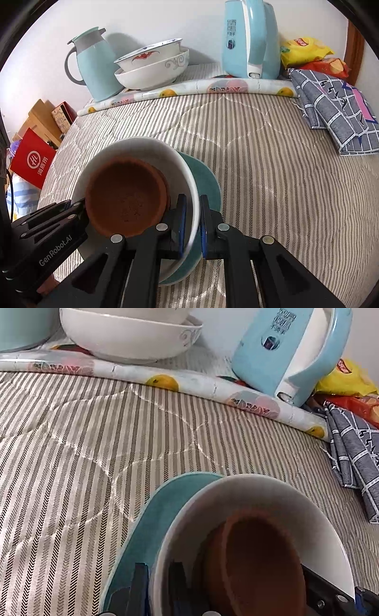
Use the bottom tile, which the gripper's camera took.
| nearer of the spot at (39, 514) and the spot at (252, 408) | the spot at (39, 514) |
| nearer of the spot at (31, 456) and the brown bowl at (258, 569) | the brown bowl at (258, 569) |
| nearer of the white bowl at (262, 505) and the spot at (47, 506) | the white bowl at (262, 505) |
